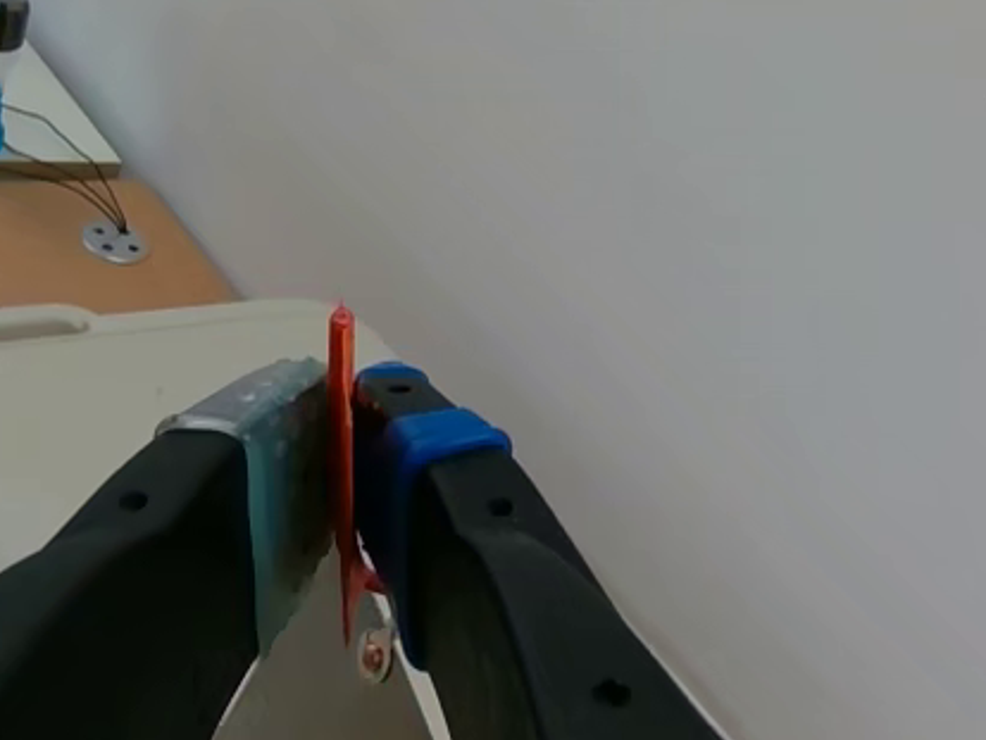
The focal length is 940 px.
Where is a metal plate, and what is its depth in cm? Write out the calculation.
Position in the image: (117, 246)
Edges: (83, 230), (145, 257)
Size in the image = sqrt((145 - 83)^2 + (257 - 230)^2) = 68 px
Real size: about 7.2 cm
Depth = focal length * real size / size in the image = 940 * 7.2 / 68 = 99.5 cm
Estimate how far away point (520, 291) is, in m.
0.80
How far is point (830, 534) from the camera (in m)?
0.65
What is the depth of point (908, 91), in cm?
57.1
